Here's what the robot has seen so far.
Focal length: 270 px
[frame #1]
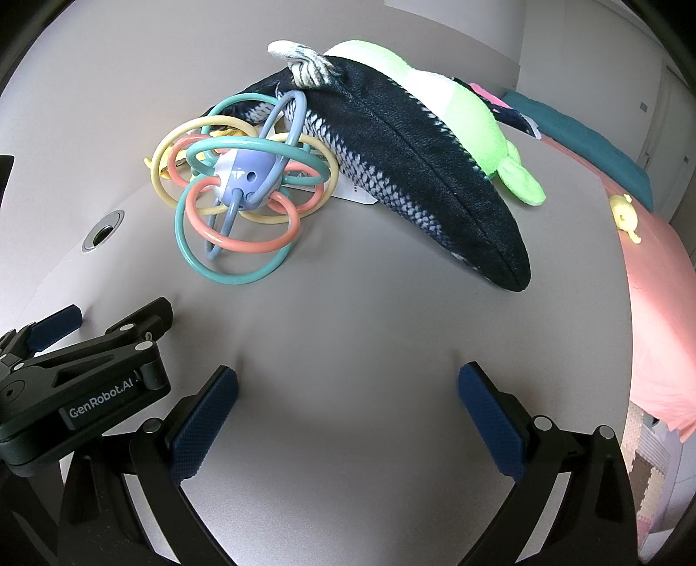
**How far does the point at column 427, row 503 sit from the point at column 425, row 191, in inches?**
5.6 inches

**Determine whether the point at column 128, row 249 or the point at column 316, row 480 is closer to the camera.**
the point at column 316, row 480

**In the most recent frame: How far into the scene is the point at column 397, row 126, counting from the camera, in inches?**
3.9 inches

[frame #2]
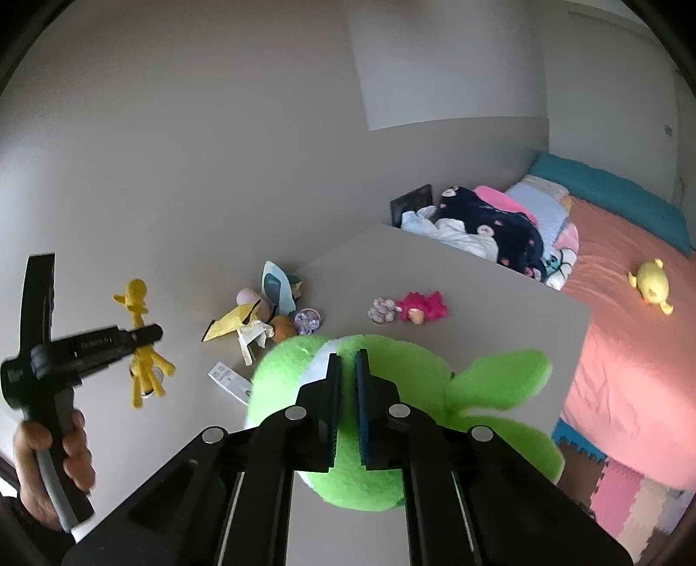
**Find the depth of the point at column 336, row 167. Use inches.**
18.9 inches

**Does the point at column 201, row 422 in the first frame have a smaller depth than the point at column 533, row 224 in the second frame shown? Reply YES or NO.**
YES

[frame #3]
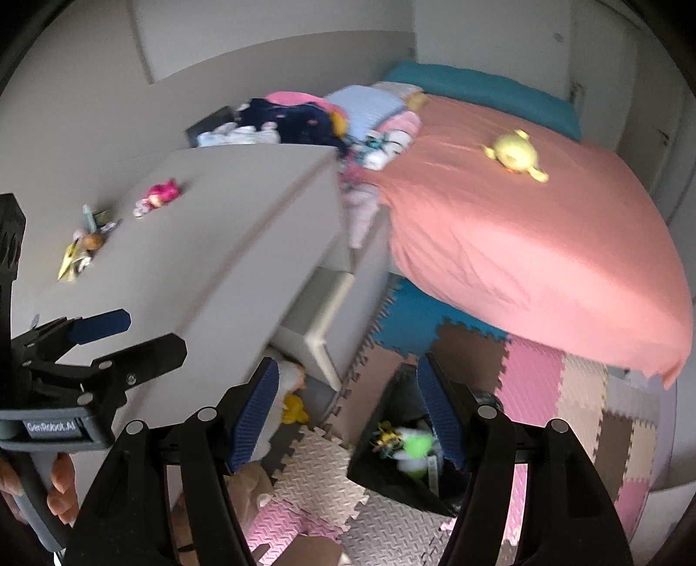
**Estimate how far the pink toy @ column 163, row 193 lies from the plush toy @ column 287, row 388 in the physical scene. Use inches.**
24.2 inches

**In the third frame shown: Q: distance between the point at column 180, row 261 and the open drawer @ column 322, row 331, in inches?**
13.6 inches

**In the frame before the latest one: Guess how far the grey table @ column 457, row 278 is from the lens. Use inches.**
16.3 inches

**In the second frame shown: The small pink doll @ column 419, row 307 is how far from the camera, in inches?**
13.2 inches

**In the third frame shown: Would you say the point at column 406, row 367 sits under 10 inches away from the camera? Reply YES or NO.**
NO

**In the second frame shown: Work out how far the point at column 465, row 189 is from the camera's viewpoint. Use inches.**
24.8 inches

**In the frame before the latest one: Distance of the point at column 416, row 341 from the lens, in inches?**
13.2 inches

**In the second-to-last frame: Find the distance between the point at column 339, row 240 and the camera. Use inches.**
22.1 inches

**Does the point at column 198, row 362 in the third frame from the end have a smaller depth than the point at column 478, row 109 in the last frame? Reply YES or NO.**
YES

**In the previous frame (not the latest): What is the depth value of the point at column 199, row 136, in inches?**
11.7 inches

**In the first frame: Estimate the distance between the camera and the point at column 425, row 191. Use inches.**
4.5 inches

